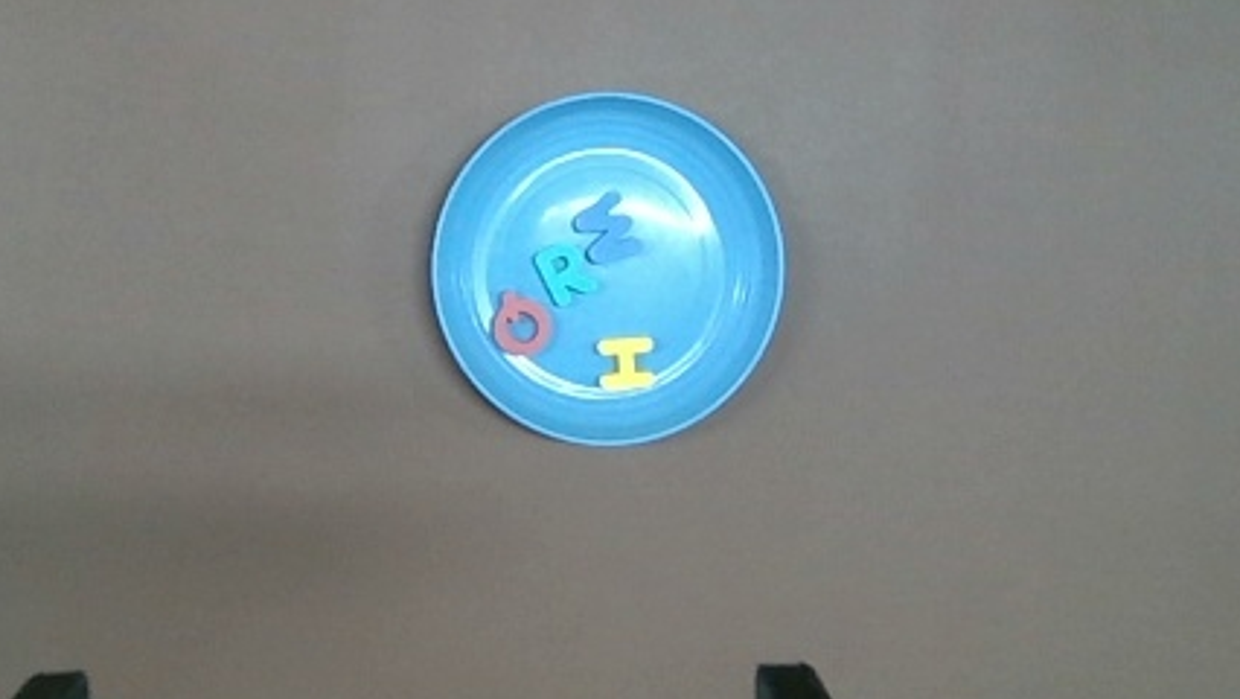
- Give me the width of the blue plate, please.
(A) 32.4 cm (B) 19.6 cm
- (B)
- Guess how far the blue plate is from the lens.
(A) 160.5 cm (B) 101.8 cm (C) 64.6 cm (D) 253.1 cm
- (C)
